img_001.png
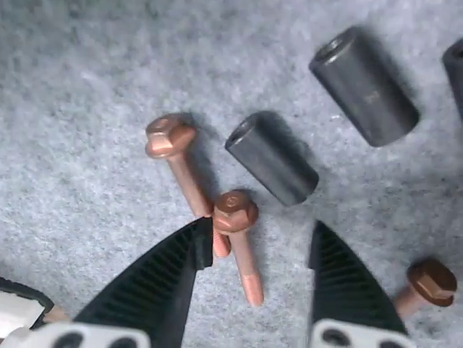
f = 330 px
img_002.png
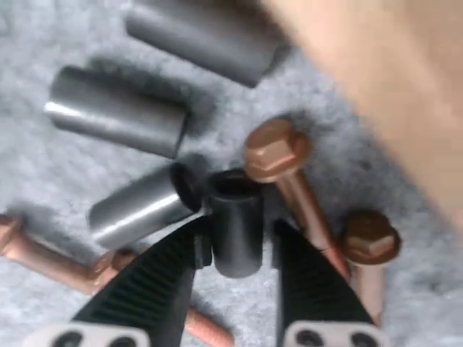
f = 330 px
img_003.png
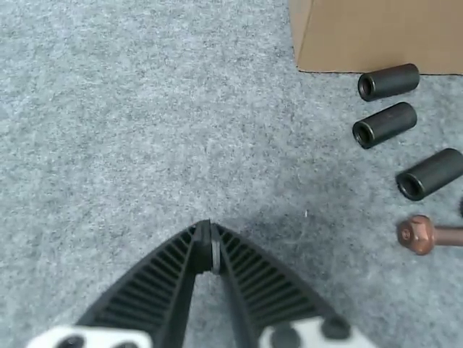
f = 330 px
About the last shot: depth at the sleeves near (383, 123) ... 19 cm
